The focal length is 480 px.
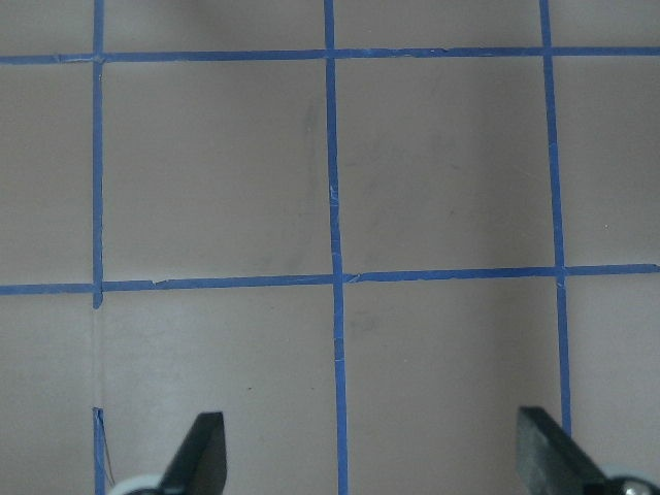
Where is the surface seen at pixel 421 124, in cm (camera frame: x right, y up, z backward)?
(9.1, 12.8, -50.9)

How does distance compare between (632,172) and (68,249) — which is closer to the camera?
(68,249)

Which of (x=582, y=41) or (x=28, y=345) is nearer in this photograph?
(x=28, y=345)

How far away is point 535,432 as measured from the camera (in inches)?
5.18

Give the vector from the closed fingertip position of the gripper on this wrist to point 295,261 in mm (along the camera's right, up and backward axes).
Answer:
(-53, 42, -338)

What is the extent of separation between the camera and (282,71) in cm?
50.5

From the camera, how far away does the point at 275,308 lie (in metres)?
0.49

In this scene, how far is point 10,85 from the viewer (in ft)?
1.61

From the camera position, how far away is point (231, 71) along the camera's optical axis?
50.2 centimetres

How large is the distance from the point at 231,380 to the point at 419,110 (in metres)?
0.34

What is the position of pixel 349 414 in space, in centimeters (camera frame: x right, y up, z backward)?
(1.3, -17.6, -49.3)

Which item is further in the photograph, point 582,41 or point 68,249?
point 582,41

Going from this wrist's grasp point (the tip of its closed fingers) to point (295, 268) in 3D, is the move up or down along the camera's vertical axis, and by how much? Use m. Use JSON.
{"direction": "up", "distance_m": 0.035}

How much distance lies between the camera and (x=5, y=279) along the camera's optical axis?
482 mm

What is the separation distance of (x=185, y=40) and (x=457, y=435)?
1.652ft

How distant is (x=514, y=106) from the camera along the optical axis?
0.52 meters

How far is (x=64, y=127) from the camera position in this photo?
1.612ft

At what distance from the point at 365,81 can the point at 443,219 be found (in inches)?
6.63

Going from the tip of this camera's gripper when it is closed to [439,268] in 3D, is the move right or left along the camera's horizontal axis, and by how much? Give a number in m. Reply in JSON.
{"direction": "right", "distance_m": 0.099}

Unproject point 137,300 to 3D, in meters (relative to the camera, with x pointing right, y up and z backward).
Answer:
(-0.203, -0.058, -0.488)

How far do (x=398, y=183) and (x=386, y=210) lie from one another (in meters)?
0.03

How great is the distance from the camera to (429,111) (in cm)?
51.0

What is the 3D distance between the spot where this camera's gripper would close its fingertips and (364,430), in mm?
359

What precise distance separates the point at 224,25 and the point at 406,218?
281 millimetres

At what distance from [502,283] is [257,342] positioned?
266 mm
